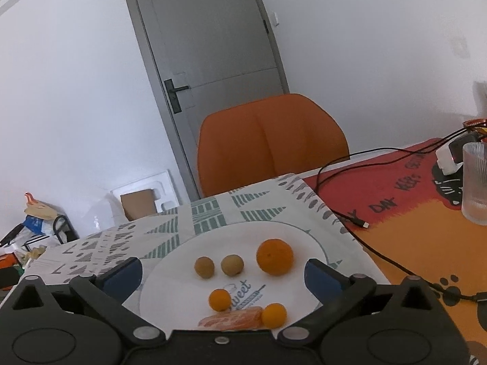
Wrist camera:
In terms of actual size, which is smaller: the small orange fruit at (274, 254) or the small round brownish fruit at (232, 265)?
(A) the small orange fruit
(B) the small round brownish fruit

B

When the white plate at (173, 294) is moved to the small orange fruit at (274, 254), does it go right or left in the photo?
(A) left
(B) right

B

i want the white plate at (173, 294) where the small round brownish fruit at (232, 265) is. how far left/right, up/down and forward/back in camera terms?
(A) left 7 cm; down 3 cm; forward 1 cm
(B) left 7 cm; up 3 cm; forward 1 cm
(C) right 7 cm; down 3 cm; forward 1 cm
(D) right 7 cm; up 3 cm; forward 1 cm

D

